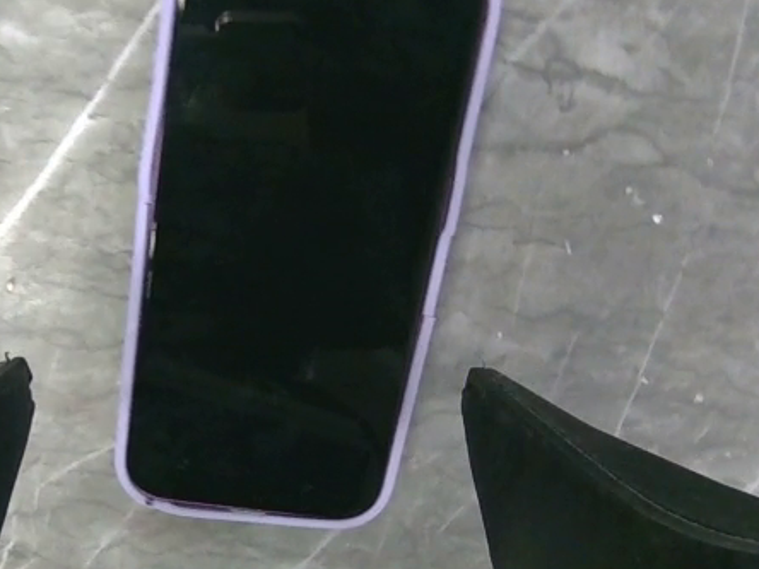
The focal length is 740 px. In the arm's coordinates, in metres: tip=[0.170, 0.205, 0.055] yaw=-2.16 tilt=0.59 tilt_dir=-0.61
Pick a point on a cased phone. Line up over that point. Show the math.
Cased phone: at (330, 12)
Going straight down, the gripper lands at: (248, 311)
Error right in the picture: about 0.020 m
Error up in the picture: about 0.072 m
Picture right, in the arm's axes = (cos(yaw), sin(yaw)) = (cos(-2.16), sin(-2.16)) = (-0.556, -0.831)
Picture up, in the arm's axes = (-sin(yaw), cos(yaw)) = (0.831, -0.556)
Move = error right * picture right + error up * picture up = 0.020 * (-0.556, -0.831) + 0.072 * (0.831, -0.556) = (0.049, -0.057) m
Goal = tip + move = (0.170, 0.205) + (0.049, -0.057) = (0.219, 0.148) m
Distance to move = sqrt(0.049^2 + (-0.057)^2) = 0.075 m
Already lined up (within 0.02 m)? 0.075 >= 0.02, so no
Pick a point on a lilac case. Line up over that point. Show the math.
Lilac case: at (477, 94)
Going straight down, the gripper lands at: (248, 311)
Error right in the picture: about 0.056 m
Error up in the picture: about 0.054 m
Picture right, in the arm's axes = (cos(yaw), sin(yaw)) = (cos(-2.16), sin(-2.16)) = (-0.556, -0.831)
Picture up, in the arm's axes = (-sin(yaw), cos(yaw)) = (0.831, -0.556)
Move = error right * picture right + error up * picture up = 0.056 * (-0.556, -0.831) + 0.054 * (0.831, -0.556) = (0.014, -0.077) m
Goal = tip + move = (0.170, 0.205) + (0.014, -0.077) = (0.184, 0.128) m
Distance to move = sqrt(0.014^2 + (-0.077)^2) = 0.078 m
Already lined up (within 0.02 m)? 0.078 >= 0.02, so no
